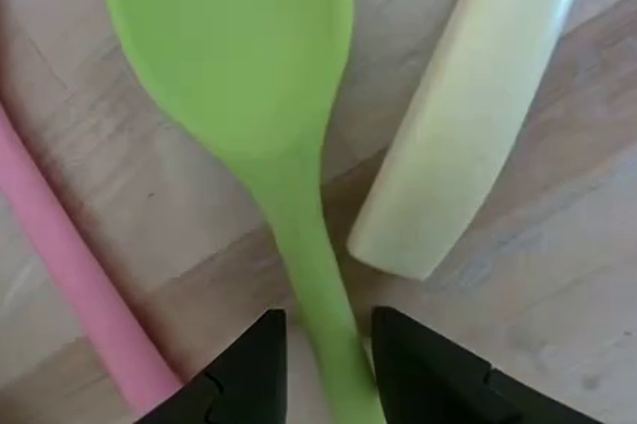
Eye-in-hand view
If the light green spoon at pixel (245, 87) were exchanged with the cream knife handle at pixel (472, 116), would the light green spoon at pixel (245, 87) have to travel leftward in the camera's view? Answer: no
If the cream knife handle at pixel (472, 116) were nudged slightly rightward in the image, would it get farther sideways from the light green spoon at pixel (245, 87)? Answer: yes
